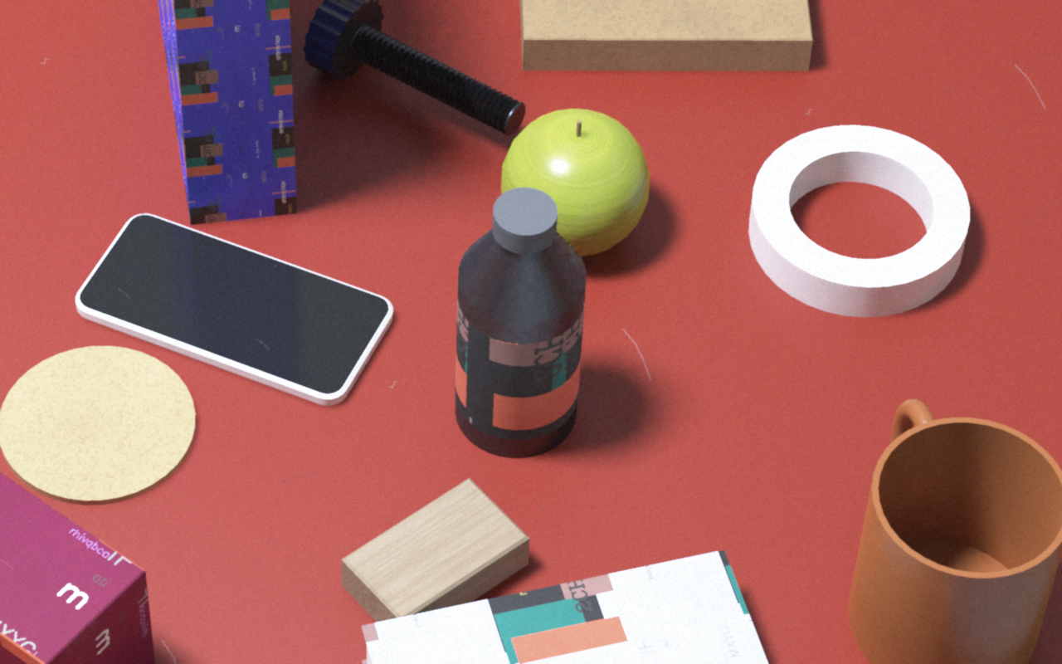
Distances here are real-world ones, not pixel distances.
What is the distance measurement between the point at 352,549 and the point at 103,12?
391 millimetres

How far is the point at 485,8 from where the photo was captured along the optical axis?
175.5 centimetres

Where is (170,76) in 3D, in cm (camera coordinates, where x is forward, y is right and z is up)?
(168.3, -19.3, 13.6)

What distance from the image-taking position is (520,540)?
4.899 feet

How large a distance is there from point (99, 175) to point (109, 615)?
337 millimetres

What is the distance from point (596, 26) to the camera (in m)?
1.71

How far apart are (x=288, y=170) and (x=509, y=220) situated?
0.682ft

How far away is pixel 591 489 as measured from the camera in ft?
5.06

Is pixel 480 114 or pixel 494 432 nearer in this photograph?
pixel 494 432

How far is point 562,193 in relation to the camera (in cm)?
158.9

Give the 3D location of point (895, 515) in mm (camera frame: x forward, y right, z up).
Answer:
(1496, 173, -87)

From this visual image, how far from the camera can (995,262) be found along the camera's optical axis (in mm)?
1647

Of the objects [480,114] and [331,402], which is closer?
[331,402]

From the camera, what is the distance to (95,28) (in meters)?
1.73

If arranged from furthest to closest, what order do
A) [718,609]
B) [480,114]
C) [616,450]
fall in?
[480,114], [616,450], [718,609]

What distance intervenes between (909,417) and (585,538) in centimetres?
16.9

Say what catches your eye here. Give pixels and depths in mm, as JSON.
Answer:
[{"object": "bottle", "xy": [519, 330], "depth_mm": 1478}, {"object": "mug", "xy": [957, 523], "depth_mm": 1513}]

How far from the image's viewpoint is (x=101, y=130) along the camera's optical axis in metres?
1.69
